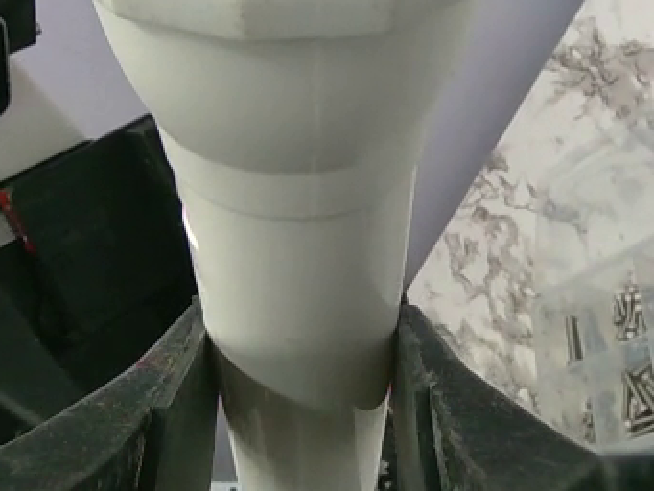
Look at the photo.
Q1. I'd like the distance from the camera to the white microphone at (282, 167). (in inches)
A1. 3.4 in

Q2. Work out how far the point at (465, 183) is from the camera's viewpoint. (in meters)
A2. 0.827 m

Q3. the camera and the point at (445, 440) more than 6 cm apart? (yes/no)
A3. yes

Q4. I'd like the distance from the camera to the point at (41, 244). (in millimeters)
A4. 213 mm

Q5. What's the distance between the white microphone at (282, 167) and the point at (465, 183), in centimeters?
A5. 75.9 cm

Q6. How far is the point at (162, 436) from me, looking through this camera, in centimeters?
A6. 9.0 cm

